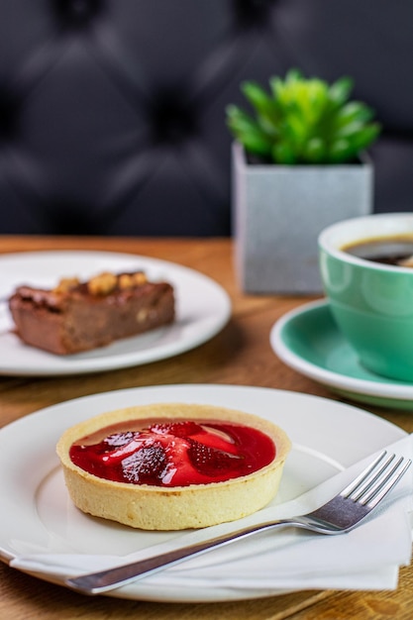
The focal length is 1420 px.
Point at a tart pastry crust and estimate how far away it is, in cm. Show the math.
Position in the image: (173, 498)
Opposite edges: (64, 476), (280, 474)
Span in the image = √((280 − 64)² + (476 − 474)²) = 216 px
Physical span ≈ 9.4 cm
Distance = focal length × physical span / span in the image = 1420 × 9.4 / 216 = 61.8 cm
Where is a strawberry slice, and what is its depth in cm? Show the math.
Position in the image: (212, 460)
Opposite edges: (188, 453), (238, 466)
Span in the image = √((238 − 188)² + (466 − 453)²) = 52 px
Physical span ≈ 2.3 cm
Distance = focal length × physical span / span in the image = 1420 × 2.3 / 52 = 62.8 cm
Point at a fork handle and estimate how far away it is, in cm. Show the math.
Position in the image: (158, 563)
Opposite edges: (69, 586), (293, 523)
Span in the image = √((293 − 69)² + (586 − 523)²) = 233 px
Physical span ≈ 9.2 cm
Distance = focal length × physical span / span in the image = 1420 × 9.2 / 233 = 56.1 cm
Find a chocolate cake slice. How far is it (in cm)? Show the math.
Position in the image: (90, 311)
Opposite edges: (15, 321), (173, 299)
Span in the image = √((173 − 15)² + (321 − 299)²) = 160 px
Physical span ≈ 10.1 cm
Distance = focal length × physical span / span in the image = 1420 × 10.1 / 160 = 89.6 cm
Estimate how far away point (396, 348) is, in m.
0.794
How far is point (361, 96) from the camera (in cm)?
130.9
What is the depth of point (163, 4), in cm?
128.4
